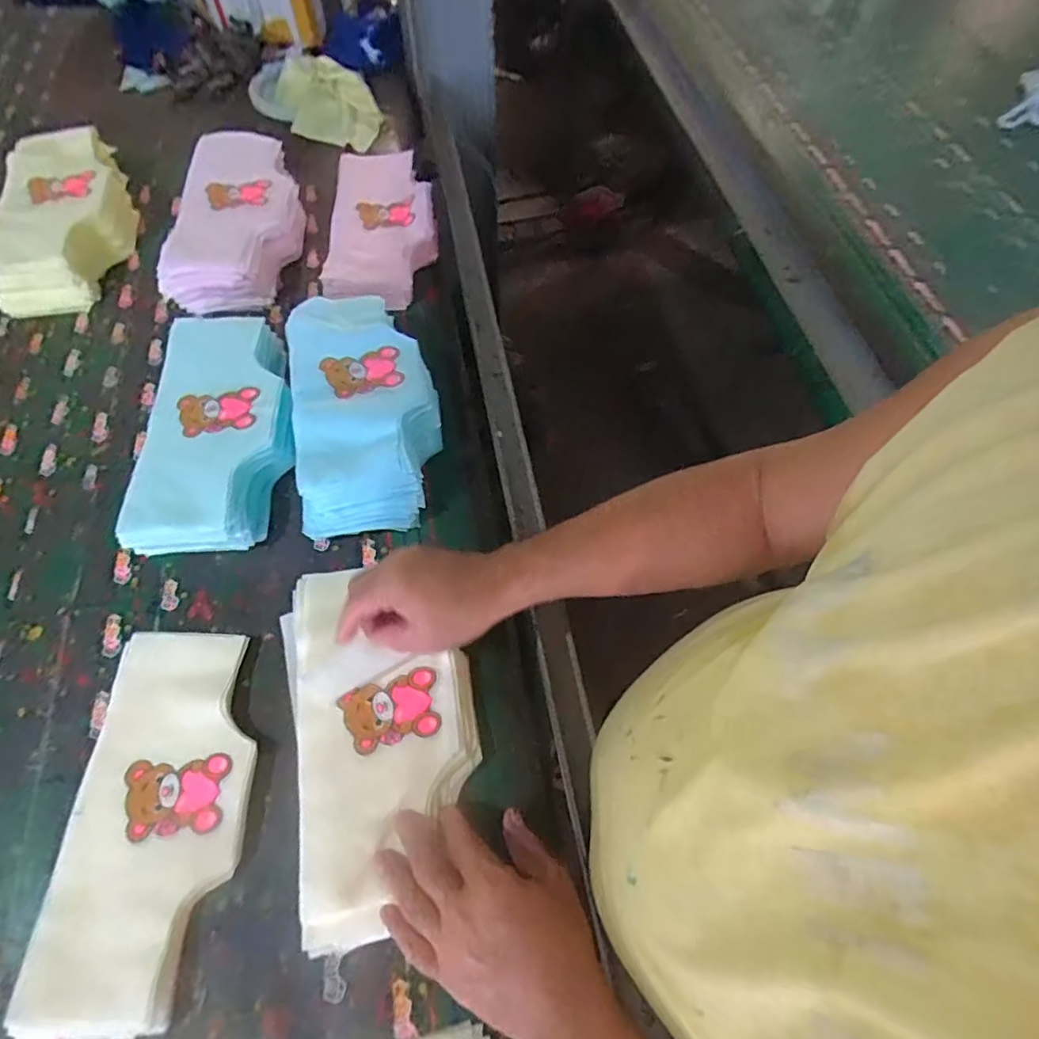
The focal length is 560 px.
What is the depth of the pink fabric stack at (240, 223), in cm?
78.8
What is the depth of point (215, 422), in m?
0.603
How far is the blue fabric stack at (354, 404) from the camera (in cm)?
63.5
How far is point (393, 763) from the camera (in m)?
0.482
